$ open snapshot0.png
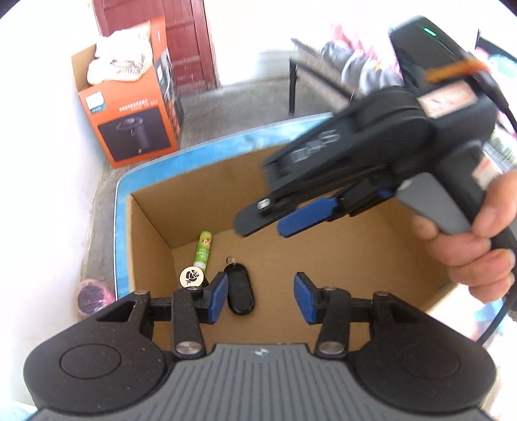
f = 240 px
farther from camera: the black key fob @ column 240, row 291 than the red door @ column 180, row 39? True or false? false
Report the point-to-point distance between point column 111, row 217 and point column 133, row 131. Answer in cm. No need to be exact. 46 centimeters
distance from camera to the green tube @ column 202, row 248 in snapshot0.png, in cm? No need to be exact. 30 centimeters
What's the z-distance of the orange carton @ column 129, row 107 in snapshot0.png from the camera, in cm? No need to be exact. 97 centimeters
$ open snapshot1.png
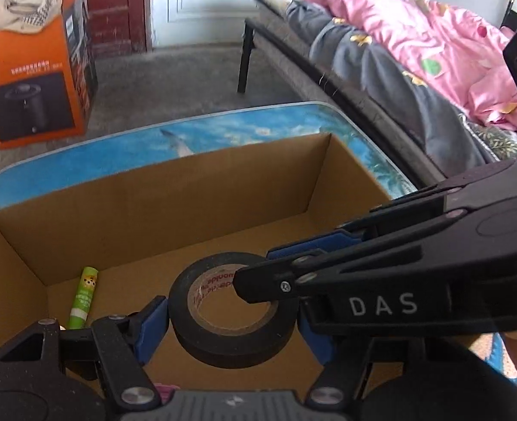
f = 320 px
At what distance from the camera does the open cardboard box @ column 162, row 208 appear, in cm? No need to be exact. 27 centimeters
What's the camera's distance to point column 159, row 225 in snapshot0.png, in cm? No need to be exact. 28 centimeters
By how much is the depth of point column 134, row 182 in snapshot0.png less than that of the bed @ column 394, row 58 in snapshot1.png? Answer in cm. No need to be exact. 26 centimeters
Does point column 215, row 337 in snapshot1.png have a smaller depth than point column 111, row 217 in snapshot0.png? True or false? true
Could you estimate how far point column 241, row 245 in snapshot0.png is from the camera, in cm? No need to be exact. 31 centimeters
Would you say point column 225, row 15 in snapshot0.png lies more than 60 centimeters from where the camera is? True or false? true
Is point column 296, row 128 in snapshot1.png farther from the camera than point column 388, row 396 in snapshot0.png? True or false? true
